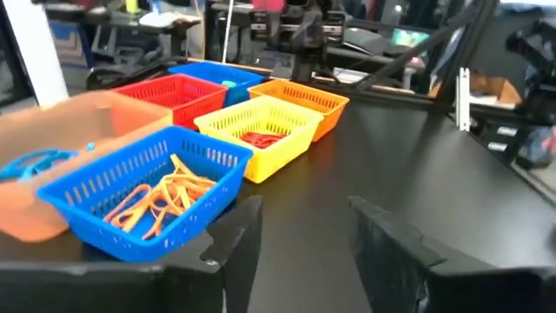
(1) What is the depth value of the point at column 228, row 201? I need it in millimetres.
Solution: 292
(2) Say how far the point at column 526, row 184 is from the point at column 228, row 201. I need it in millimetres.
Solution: 450
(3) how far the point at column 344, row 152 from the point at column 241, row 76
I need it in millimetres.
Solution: 281
